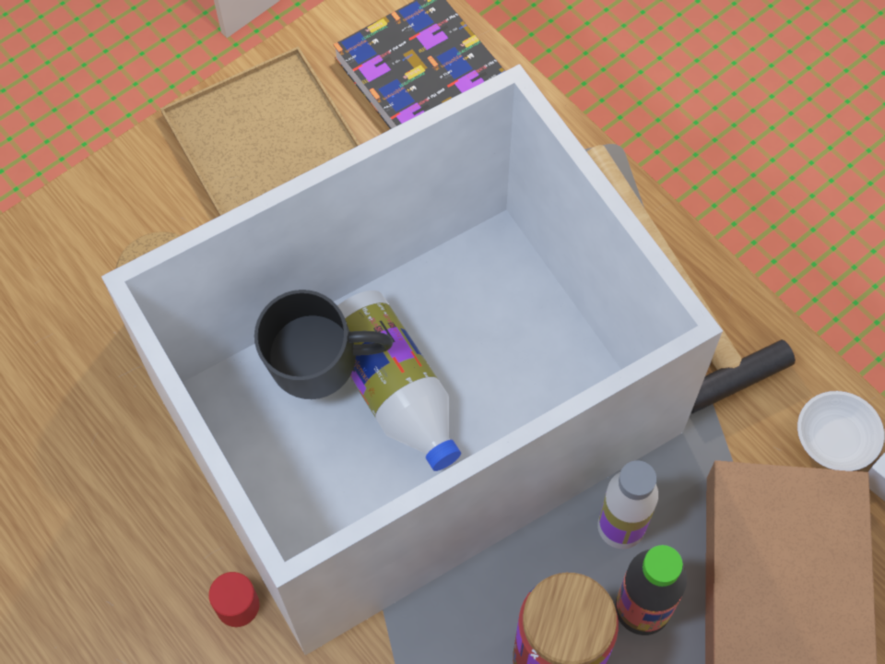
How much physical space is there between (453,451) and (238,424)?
21.0 cm

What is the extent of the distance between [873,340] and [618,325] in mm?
857

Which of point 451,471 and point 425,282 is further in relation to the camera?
point 425,282

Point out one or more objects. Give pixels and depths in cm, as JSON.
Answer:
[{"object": "cylinder", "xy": [233, 599], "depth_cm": 122.6}, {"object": "mug", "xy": [311, 344], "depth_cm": 129.9}]

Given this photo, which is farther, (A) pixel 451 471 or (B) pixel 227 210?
(B) pixel 227 210

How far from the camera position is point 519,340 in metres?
1.369

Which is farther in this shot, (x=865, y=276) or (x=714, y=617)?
(x=865, y=276)

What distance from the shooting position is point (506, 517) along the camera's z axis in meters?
1.236

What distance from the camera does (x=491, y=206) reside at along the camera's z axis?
1.407 m

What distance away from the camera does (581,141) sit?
4.829ft

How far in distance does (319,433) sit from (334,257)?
0.164 metres

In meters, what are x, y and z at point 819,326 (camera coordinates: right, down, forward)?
(0.537, -0.007, 2.041)

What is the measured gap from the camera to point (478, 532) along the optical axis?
1226 mm

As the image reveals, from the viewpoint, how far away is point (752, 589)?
3.995 feet

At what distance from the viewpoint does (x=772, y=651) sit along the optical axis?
1195 millimetres

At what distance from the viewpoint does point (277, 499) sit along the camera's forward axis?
1.303 meters

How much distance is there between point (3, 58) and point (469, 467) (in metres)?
1.467

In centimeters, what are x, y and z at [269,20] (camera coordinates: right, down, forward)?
(-27.5, -49.5, 228.0)
